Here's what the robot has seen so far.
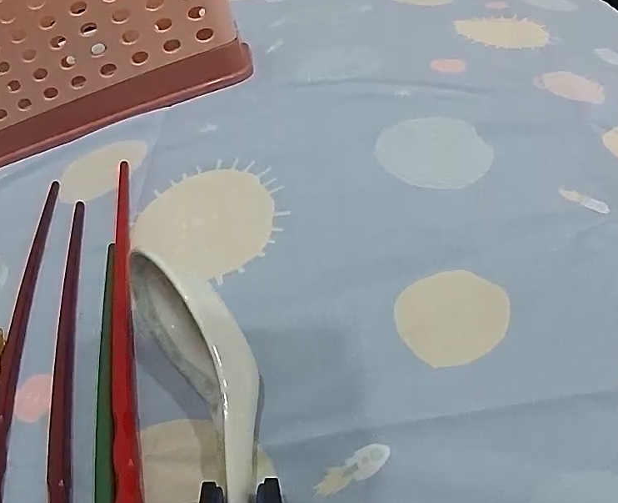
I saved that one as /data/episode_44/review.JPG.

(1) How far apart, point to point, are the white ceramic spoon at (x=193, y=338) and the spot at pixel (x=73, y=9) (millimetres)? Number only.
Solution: 206
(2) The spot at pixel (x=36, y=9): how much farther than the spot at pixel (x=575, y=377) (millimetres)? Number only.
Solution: 103
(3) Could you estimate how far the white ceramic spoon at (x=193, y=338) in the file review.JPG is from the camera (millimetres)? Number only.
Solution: 147
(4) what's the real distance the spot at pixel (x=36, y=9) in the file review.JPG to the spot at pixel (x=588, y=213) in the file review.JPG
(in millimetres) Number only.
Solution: 276
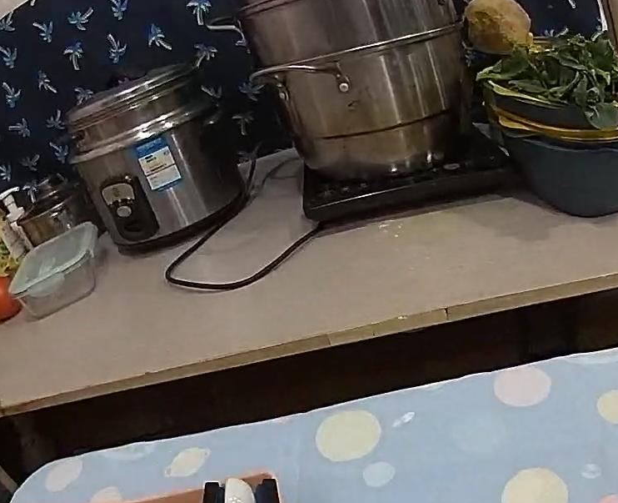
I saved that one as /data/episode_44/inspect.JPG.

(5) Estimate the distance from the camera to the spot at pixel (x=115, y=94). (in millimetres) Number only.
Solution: 699
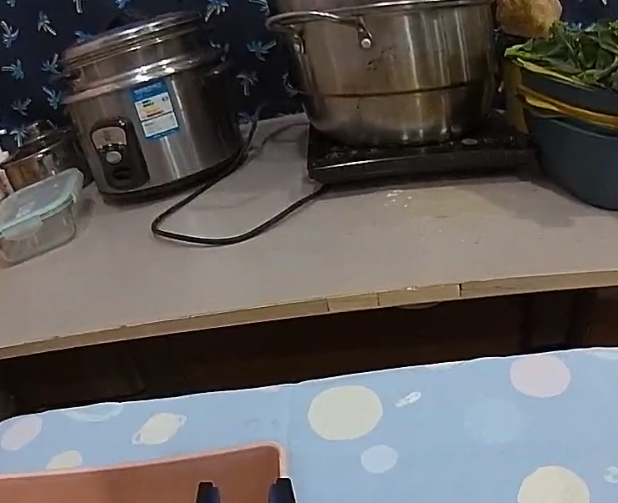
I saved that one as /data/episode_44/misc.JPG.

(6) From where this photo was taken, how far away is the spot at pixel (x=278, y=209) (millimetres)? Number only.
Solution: 617
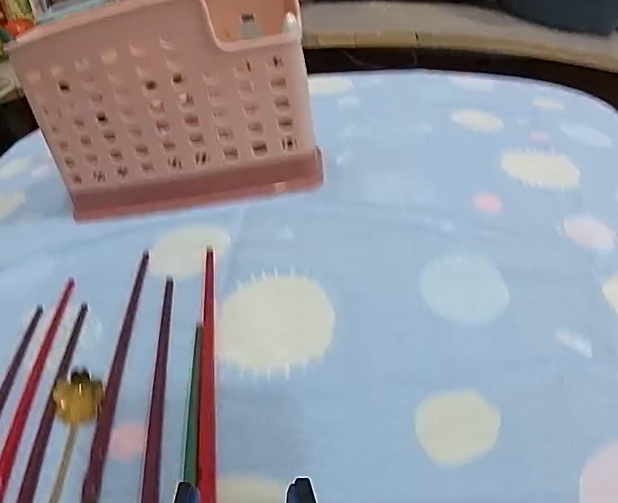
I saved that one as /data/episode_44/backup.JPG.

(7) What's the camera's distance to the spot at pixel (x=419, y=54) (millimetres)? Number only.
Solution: 604
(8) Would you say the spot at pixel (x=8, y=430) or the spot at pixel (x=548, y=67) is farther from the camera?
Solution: spot at pixel (x=548, y=67)
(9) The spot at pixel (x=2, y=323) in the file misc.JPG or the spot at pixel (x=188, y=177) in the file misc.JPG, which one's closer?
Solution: spot at pixel (x=2, y=323) in the file misc.JPG
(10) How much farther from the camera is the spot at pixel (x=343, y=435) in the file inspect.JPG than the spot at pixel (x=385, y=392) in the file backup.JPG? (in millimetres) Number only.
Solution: 192
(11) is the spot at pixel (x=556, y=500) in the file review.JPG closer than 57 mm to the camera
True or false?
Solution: false
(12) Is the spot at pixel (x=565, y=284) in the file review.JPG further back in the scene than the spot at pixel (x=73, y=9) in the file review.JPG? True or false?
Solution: false
